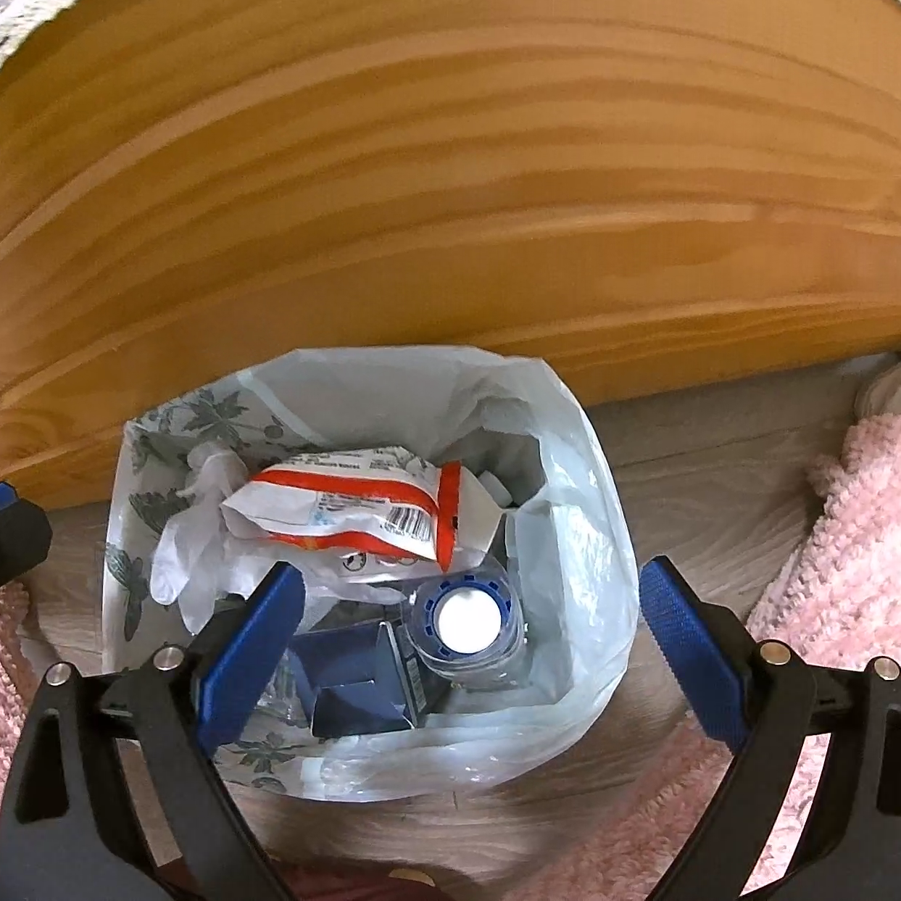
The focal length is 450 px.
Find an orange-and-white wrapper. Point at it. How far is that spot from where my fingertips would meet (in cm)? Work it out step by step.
Where the fingertips would meet: pixel (477, 561), depth ≈ 12.9 cm
Orange-and-white wrapper: pixel (361, 510), depth ≈ 22.9 cm
Forward = object depth - fingertip depth = 22.9 - 12.9 = 10.0 cm
Right of the fingertips ≈ -6.0 cm
Down from the fingertips ≈ 0.1 cm
Distance = √(forward² + right² + down²) = √(10.0² + (-6.0)² + 0.1²) = 11.7 cm
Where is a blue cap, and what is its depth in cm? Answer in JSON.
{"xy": [470, 619], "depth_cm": 24.4}
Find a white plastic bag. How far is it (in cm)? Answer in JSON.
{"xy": [586, 481], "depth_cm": 17.4}
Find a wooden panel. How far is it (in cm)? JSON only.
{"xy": [477, 213], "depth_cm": 15.0}
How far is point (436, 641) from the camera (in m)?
0.24
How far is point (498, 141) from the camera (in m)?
0.12
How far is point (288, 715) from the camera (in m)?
0.21
